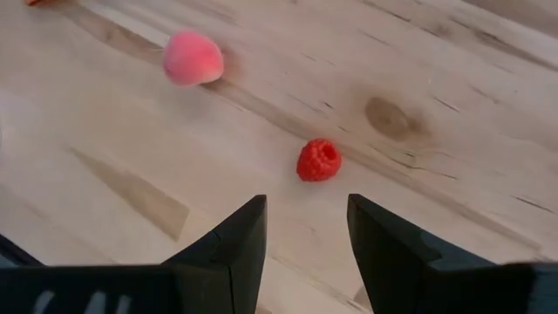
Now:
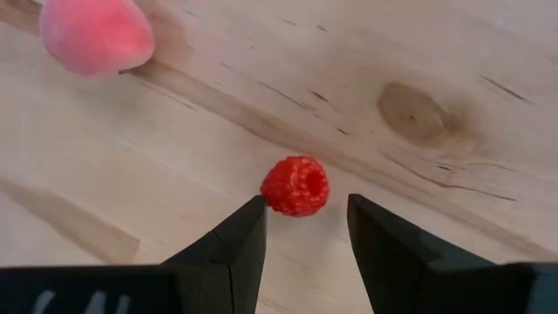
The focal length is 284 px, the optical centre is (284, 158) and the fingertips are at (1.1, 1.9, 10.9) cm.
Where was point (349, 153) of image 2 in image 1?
[347, 144]
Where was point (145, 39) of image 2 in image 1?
[218, 65]
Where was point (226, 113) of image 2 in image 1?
[265, 115]
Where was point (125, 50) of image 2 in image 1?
[208, 70]
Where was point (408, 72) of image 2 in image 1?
[384, 91]
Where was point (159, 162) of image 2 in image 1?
[215, 149]
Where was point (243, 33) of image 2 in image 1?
[281, 64]
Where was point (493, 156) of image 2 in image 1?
[440, 147]
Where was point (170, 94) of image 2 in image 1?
[228, 101]
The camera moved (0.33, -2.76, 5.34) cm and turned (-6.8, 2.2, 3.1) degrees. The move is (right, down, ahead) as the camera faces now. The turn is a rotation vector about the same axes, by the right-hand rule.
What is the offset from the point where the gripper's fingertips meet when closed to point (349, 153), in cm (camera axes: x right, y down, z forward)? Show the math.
Match in image 1: (347, 144)
Lens distortion: small
With the camera's turn undone = (347, 144) rotated by (6.8, -2.2, -3.1) degrees = (335, 107)
Parallax in y = 107 - 153 = -46 px
Pixels from centre = 107 - 158 = -51 px
Depth = (focal length * move down - pixels from centre * move ahead) / parallax = (284 * (-2.76) - (-51) * 5.34) / (-46) = (-783.84 - (-272.34)) / (-46) = -511.5 / (-46) = 11.1 cm
Right of the camera = (x - centre x) * depth / focal length = (349 - 284) * 11.1 / 284 = 2.5 cm
Down from the camera = (y - centre y) * depth / focal length = (153 - 158) * 11.1 / 284 = -0.2 cm
Offset = (right, down, depth) - fingertips = (2.5, -0.2, 11.1) - (1.1, 1.9, 10.9) = (1.4, -2.1, 0.2) cm
Between the fingers? no
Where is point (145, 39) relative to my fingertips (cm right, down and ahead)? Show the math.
Match in image 1: (218, 65)
Lens distortion: small
With the camera's turn undone = (218, 65) rotated by (6.8, -2.2, -3.1) degrees = (197, 29)
Parallax in x = 197 - 145 = 52 px
Pixels from centre = 197 - 284 = -87 px
Depth = (focal length * move right - pixels from centre * move ahead) / parallax = (284 * 0.33 - (-87) * 5.34) / 52 = (93.72 - (-464.58)) / 52 = 558.3 / 52 = 10.7 cm
Right of the camera = (x - centre x) * depth / focal length = (145 - 284) * 10.7 / 284 = -5.2 cm
Down from the camera = (y - centre y) * depth / focal length = (39 - 158) * 10.7 / 284 = -4.5 cm
Offset = (right, down, depth) - fingertips = (-5.2, -4.5, 10.7) - (1.1, 1.9, 10.9) = (-6.3, -6.4, -0.2) cm
Between the fingers? no
